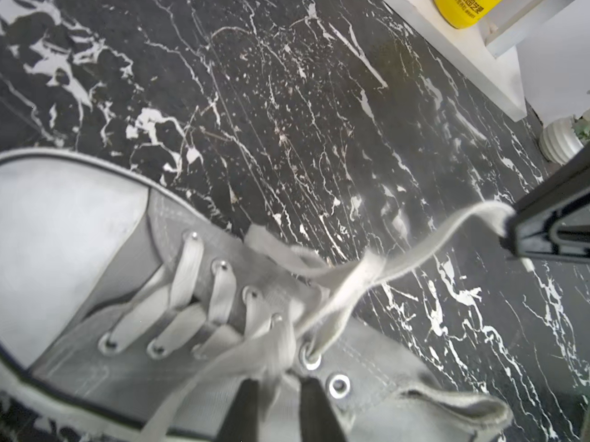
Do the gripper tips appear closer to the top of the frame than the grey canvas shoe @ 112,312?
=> No.
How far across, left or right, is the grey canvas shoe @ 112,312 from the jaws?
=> 5.9 centimeters to the left, more or less.
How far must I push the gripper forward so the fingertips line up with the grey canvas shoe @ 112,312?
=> 1.8 centimeters forward.
